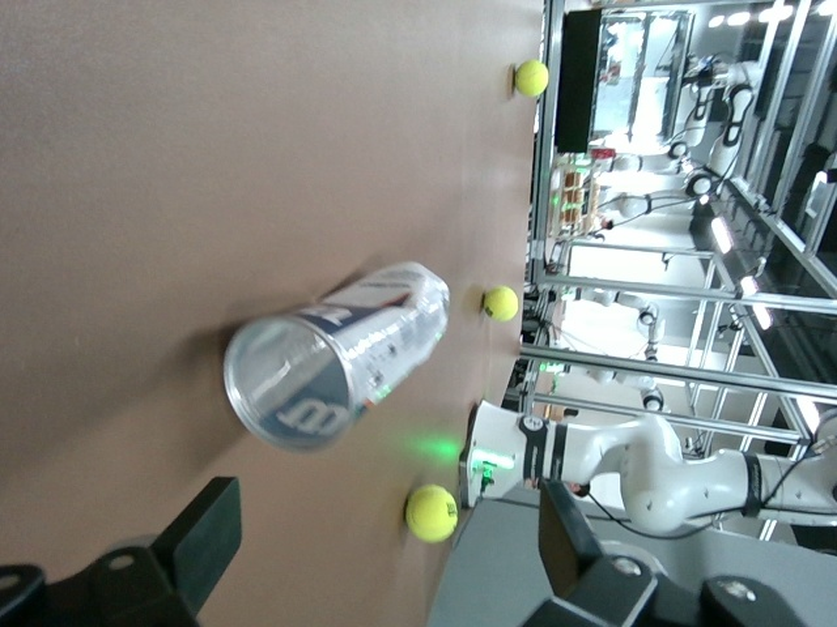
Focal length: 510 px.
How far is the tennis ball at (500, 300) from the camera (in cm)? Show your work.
True size ≈ 6.5 cm
Endpoints: (500, 286), (500, 320)
Apparent size = 320 - 286 = 34 px
Depth = focal length * true size / apparent size = 510 * 6.5 / 34 = 97.5 cm
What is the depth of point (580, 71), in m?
1.87
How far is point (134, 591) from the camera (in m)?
0.10
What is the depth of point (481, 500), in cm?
113.2
